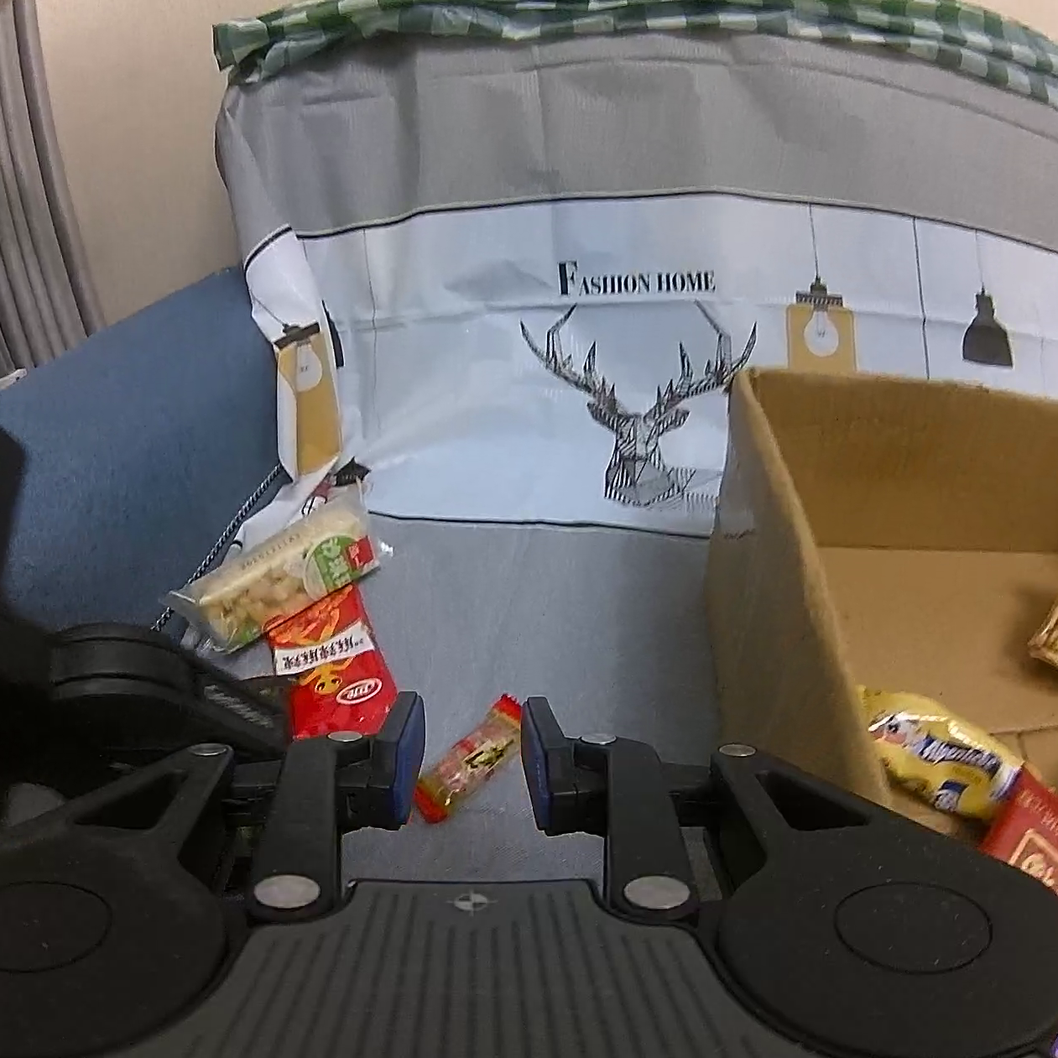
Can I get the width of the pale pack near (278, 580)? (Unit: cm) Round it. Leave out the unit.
5
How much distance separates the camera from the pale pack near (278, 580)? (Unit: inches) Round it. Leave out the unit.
13
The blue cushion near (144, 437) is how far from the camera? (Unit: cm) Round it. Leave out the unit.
32
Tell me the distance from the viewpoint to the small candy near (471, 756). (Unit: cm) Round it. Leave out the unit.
26
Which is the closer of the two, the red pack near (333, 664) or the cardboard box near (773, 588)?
cardboard box
